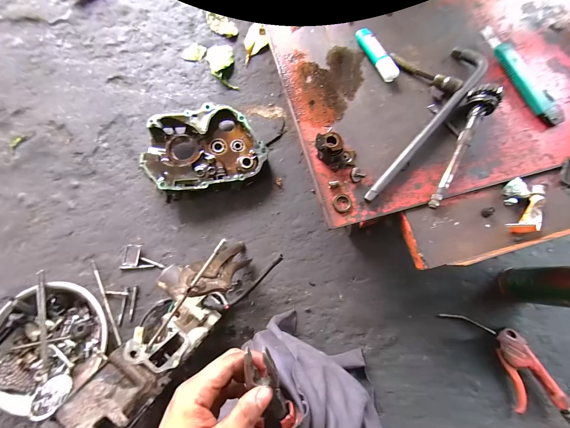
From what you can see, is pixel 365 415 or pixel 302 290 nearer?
pixel 365 415

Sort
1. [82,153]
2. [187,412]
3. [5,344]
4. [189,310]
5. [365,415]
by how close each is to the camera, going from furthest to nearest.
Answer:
[82,153] > [5,344] > [189,310] > [365,415] > [187,412]

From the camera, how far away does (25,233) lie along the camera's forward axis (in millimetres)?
518

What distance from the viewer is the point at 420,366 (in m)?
0.450

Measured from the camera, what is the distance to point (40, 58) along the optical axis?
2.038 feet

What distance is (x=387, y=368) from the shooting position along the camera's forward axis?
453 mm

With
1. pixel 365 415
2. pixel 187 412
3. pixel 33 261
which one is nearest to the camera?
pixel 187 412

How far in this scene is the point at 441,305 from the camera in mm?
476

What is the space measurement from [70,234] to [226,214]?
33.2cm

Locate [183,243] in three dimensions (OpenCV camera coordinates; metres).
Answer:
(-0.212, 0.062, 0.512)

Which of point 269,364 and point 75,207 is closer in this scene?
point 269,364

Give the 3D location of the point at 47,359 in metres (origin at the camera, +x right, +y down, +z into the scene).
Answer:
(-0.437, 0.267, 0.449)

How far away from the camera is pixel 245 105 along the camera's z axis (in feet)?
1.921

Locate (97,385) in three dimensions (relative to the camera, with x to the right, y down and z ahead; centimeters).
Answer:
(-20.9, 19.1, 27.2)

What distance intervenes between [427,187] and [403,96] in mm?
156

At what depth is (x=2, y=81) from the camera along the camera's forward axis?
604 mm

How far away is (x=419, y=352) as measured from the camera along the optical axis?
17.94 inches

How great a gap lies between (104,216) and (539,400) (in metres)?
0.906

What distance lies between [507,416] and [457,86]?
0.565 metres

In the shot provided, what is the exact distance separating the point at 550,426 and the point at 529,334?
0.143 metres

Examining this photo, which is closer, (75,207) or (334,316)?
(334,316)

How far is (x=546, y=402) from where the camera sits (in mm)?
426

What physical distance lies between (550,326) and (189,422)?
0.632 metres
